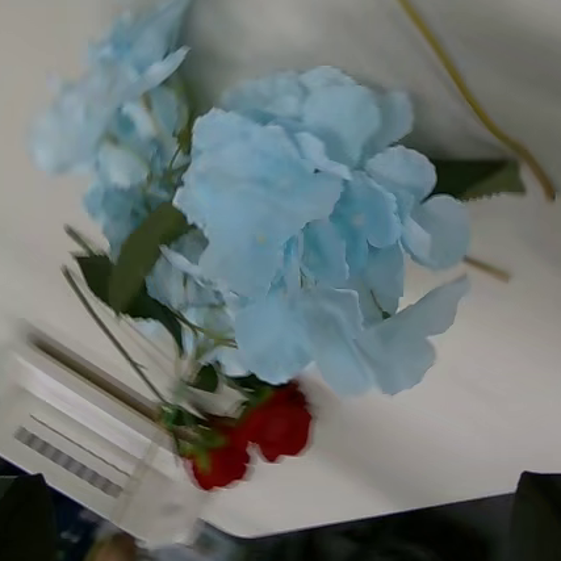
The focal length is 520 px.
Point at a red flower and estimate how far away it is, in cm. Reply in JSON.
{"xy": [287, 419], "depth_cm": 49.5}
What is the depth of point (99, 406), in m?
0.71
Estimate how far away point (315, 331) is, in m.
0.23
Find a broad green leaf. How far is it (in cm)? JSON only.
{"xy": [99, 273], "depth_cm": 38.9}
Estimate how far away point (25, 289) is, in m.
0.63
